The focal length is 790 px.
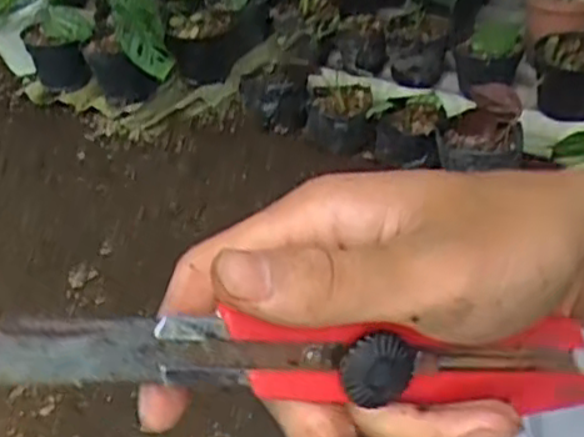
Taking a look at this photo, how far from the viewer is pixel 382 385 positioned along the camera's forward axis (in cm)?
22.0

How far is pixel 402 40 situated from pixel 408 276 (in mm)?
1129

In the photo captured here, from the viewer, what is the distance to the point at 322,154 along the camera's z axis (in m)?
1.31

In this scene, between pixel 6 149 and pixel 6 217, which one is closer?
pixel 6 217

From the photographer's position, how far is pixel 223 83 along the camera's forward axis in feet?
4.45

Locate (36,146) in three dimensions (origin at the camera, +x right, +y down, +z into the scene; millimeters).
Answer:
(-431, -122, 1329)

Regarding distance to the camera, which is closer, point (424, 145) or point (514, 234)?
point (514, 234)

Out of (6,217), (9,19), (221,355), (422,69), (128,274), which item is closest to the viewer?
(221,355)

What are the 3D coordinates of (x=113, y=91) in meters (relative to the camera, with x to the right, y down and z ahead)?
(-0.305, -0.216, 1.341)

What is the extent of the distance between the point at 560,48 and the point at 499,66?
98 millimetres

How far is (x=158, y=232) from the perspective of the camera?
1.10 metres

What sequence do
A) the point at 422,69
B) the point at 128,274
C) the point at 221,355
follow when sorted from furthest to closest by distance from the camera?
the point at 422,69
the point at 128,274
the point at 221,355

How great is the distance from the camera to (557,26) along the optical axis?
1.31 m

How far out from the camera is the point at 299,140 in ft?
4.32

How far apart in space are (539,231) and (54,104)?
4.233 ft

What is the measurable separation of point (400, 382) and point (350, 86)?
3.610 feet

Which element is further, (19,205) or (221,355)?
(19,205)

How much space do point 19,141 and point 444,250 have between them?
1.24 m

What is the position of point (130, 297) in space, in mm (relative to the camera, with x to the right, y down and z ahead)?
(-212, 104, 1033)

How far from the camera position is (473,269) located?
0.21 metres

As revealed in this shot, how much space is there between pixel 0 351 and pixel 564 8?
126.5 cm

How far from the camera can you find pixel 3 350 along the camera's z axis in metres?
0.19

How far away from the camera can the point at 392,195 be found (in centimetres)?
22.5
